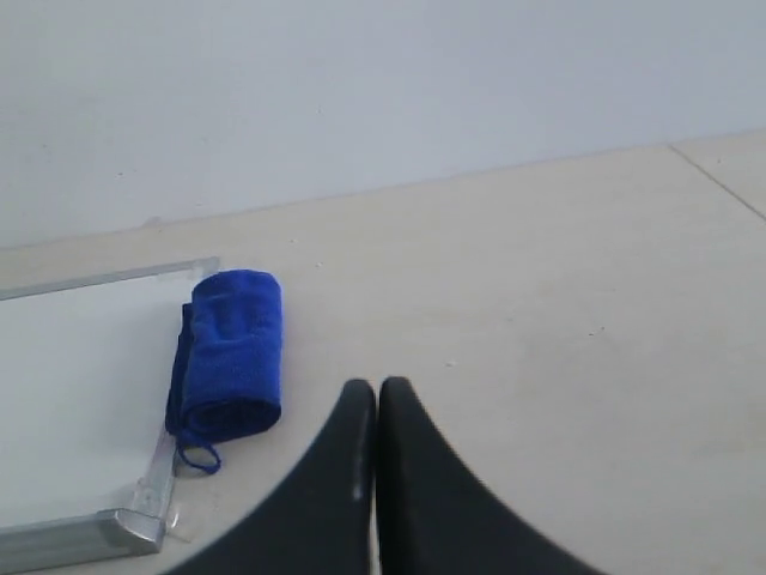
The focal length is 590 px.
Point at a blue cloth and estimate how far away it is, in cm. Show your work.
Location: (231, 349)
Opposite edges: (172, 372), (281, 374)
Size in the image = sqrt((281 - 172)**2 + (374 - 372)**2) = 109 px
Real size ~ 8.0 cm
Depth = focal length * real size / size in the image = 590 * 8.0 / 109 = 43.3 cm
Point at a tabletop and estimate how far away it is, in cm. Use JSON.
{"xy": [719, 183], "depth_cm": 59.1}
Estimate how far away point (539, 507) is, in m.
0.326
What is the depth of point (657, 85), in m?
0.634
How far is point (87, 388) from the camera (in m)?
0.461
